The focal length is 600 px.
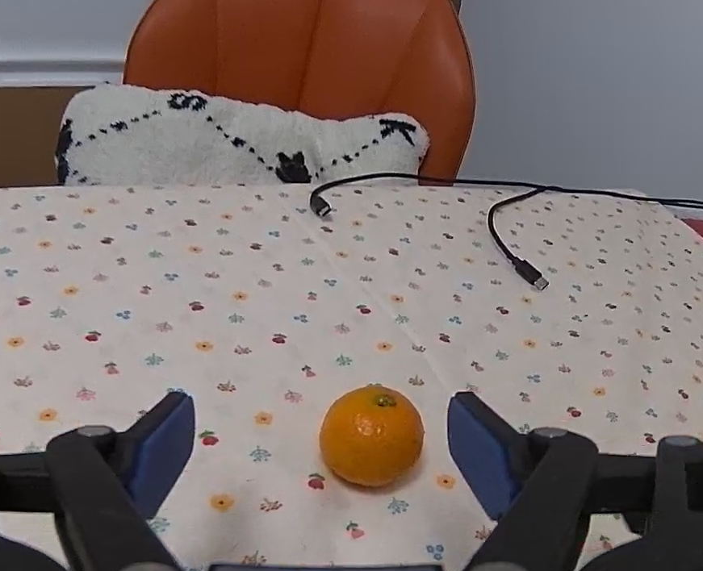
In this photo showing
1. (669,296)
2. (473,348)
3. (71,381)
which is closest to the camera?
(71,381)

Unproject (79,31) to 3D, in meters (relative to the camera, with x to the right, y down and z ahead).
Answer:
(-0.696, -0.649, 1.331)

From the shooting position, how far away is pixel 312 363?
11.02 inches

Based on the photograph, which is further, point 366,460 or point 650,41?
point 650,41

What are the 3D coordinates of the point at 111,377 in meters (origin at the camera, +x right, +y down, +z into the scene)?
(-0.103, 0.040, 0.243)

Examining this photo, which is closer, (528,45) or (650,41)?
(650,41)

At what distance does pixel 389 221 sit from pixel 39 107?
4.108 ft

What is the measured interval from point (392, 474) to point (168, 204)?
24.7cm

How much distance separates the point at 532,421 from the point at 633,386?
0.276ft

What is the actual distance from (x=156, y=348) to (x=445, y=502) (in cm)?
14.5

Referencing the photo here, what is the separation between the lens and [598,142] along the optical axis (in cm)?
124.7

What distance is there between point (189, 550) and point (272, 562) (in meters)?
0.028

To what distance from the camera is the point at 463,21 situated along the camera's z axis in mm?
1665

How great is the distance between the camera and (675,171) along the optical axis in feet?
3.469

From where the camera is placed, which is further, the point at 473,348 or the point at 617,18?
the point at 617,18

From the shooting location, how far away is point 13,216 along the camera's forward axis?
0.329 m

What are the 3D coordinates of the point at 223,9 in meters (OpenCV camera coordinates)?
(-0.176, -0.385, 0.763)

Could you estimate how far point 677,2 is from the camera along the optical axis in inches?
38.86

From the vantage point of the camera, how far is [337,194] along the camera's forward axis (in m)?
0.446

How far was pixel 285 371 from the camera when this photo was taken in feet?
0.891

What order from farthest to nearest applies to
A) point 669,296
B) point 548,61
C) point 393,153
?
point 548,61, point 393,153, point 669,296

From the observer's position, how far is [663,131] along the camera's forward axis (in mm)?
1077

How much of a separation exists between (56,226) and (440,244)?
0.251 meters
